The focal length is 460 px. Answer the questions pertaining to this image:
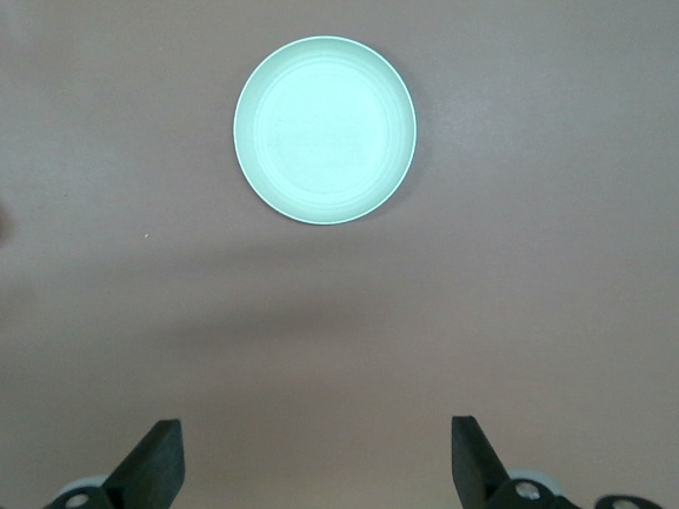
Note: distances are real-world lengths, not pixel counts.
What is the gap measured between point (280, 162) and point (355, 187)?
0.10m

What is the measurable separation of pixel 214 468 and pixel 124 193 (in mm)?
422

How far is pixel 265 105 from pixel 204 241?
7.79 inches

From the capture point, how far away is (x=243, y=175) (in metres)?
0.60

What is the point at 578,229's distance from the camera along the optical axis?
0.58 m

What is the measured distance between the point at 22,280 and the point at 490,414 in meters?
0.69

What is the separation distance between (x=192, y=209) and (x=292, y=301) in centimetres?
18.2

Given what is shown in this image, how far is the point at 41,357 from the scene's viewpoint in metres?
0.67

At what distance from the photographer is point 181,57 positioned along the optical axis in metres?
0.58

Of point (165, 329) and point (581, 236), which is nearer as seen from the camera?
point (581, 236)

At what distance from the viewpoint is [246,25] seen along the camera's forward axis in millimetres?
569

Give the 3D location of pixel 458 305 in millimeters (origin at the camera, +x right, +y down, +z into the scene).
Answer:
(161, 68, 612)

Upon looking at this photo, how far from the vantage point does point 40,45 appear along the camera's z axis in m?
0.59

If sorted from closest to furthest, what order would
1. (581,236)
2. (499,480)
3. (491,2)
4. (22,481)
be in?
(499,480)
(491,2)
(581,236)
(22,481)

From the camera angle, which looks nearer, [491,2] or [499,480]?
[499,480]

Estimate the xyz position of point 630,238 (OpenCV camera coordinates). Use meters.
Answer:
(0.377, -0.021, 0.580)

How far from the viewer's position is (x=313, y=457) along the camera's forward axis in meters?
0.67

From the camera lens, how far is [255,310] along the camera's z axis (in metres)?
0.63

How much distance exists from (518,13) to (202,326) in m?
0.57

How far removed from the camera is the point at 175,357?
0.65 m

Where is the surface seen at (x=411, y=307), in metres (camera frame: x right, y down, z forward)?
(0.098, 0.072, 0.617)

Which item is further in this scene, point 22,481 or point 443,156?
point 22,481

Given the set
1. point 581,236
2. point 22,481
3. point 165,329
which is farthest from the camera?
point 22,481
